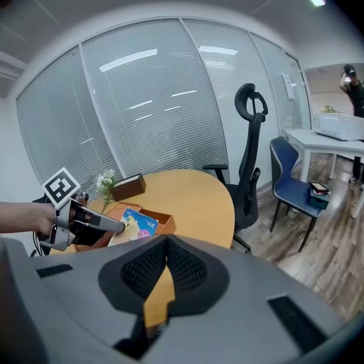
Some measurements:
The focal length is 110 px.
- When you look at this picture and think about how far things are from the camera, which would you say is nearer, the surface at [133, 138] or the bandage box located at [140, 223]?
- the bandage box located at [140, 223]
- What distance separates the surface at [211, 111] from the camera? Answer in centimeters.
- roughly 93.9 cm
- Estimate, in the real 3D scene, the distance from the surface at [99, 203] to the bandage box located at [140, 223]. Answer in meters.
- roughly 0.638 m
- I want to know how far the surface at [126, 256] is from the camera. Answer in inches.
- roughly 2.2 in
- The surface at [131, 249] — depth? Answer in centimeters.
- roughly 6.8 cm
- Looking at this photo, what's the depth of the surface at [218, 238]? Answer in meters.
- roughly 0.253 m
